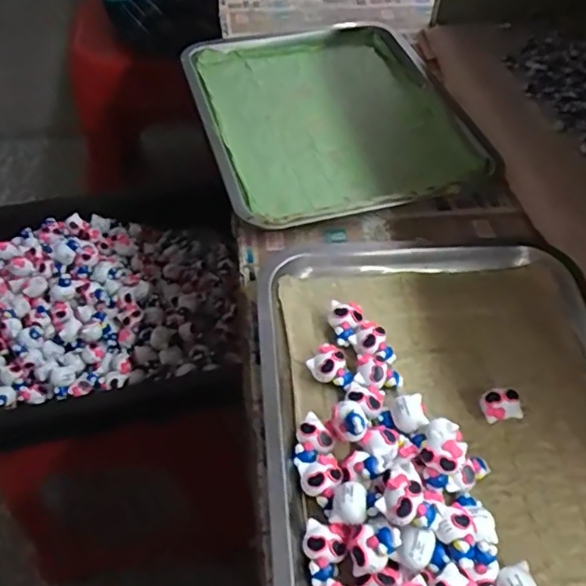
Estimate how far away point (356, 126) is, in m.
0.623
